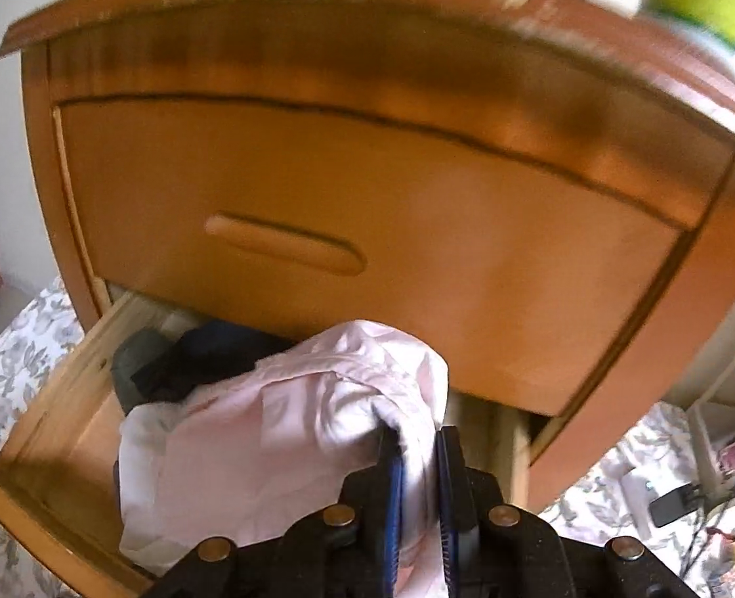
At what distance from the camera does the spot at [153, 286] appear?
27.3 cm.
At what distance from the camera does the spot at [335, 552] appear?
6.7 cm.
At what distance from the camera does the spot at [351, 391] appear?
12.6 cm.
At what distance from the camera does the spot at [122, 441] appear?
25.6 cm.
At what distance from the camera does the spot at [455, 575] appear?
6.1 cm.
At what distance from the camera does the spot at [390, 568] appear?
6.2 cm.
